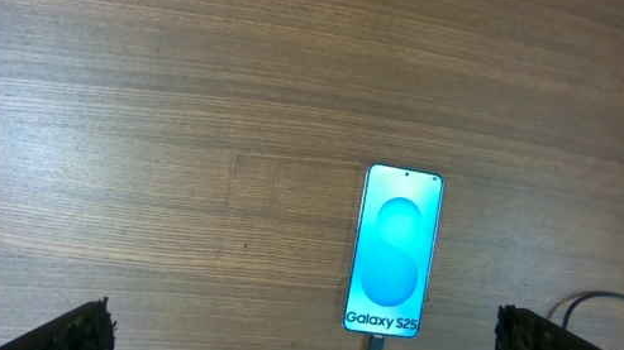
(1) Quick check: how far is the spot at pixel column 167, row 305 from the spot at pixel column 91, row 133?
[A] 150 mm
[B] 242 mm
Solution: [A]
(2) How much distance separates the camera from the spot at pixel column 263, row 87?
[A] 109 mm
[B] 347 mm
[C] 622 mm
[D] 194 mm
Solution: [B]
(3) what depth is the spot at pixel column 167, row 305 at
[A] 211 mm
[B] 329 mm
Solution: [B]
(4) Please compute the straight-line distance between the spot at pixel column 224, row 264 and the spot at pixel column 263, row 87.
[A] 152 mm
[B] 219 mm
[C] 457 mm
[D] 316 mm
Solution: [A]
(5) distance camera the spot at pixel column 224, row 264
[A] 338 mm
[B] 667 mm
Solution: [A]
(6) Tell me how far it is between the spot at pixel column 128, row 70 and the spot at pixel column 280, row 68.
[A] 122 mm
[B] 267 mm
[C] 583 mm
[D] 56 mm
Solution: [A]
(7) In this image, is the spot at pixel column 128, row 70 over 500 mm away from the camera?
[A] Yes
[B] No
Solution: [B]
